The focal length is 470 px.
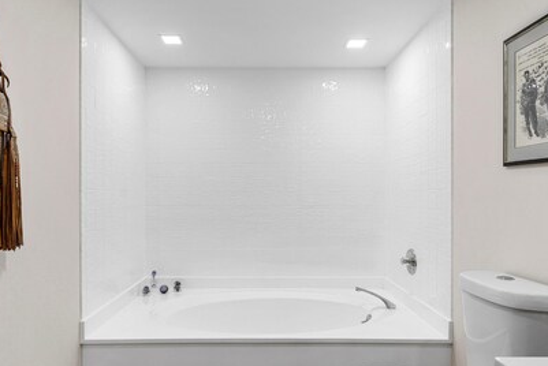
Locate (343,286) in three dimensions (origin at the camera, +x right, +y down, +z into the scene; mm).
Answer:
(540, 802, 3645)

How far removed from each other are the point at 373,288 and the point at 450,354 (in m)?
1.14

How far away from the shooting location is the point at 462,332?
2.33 meters

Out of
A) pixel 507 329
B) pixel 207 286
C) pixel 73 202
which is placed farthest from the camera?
pixel 207 286

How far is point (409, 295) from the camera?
10.1 feet

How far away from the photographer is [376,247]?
3681 mm

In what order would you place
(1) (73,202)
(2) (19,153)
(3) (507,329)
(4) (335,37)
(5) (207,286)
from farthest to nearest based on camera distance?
(5) (207,286), (4) (335,37), (1) (73,202), (2) (19,153), (3) (507,329)

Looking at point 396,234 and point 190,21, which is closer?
point 190,21

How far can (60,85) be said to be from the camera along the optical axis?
2220mm

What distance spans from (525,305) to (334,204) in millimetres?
2238

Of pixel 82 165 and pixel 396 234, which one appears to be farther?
pixel 396 234

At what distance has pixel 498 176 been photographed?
6.58ft

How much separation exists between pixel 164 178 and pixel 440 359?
7.64ft

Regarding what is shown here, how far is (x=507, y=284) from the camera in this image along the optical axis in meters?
1.63

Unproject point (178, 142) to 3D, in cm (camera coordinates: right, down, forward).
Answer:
(-75, -31, 370)

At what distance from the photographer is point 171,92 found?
12.2 feet

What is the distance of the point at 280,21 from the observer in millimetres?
2722

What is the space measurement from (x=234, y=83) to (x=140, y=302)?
178 centimetres

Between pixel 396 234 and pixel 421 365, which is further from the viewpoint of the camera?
pixel 396 234

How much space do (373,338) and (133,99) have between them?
2.28m

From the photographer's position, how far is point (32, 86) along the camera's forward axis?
1.94 metres

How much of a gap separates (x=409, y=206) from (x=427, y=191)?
338 millimetres

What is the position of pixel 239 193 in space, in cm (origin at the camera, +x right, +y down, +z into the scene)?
(-27, 8, 368)
